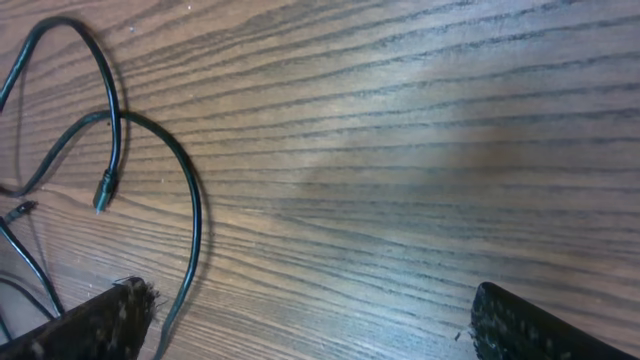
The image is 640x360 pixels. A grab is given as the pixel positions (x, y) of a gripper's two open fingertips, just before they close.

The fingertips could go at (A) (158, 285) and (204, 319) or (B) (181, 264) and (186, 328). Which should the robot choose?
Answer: A

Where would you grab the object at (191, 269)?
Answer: [[168, 285], [198, 310]]

